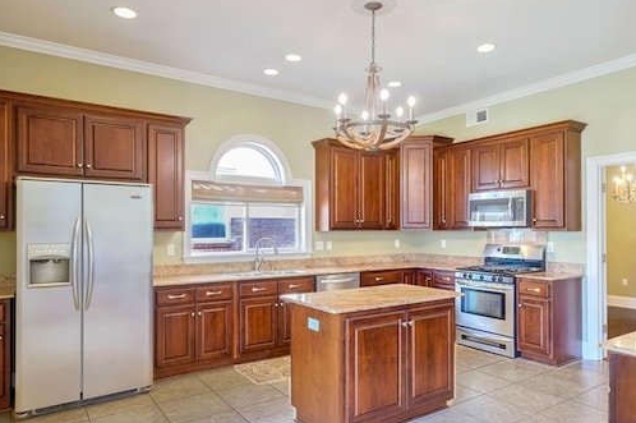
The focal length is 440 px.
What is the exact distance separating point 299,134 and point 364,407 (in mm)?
3866

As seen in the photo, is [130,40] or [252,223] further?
[252,223]

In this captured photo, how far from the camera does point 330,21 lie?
146 inches

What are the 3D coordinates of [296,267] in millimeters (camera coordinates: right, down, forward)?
(-268, 740, 5729)

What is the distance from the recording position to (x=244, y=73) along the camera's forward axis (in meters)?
5.05

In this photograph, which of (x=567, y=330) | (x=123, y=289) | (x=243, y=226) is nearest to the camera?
(x=123, y=289)

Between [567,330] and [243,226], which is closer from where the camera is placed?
[567,330]

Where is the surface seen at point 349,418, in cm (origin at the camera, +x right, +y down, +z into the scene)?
(21, 137, 284)

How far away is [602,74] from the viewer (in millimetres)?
4643

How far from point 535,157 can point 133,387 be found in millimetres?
4799

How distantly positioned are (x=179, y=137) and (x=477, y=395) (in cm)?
380

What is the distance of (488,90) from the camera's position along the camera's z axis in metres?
5.52

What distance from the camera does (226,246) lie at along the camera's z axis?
537cm

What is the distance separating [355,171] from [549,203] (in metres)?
2.48

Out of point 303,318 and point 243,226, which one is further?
point 243,226

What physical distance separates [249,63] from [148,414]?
346cm

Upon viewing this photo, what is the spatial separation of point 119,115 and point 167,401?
8.68 feet

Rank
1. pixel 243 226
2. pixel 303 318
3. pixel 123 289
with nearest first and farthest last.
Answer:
pixel 303 318, pixel 123 289, pixel 243 226

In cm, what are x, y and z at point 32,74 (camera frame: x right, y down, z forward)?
(-268, -128, 434)

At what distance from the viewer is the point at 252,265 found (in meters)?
5.44

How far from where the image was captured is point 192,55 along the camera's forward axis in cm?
453

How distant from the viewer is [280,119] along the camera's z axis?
5771 mm

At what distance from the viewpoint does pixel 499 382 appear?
13.1 feet
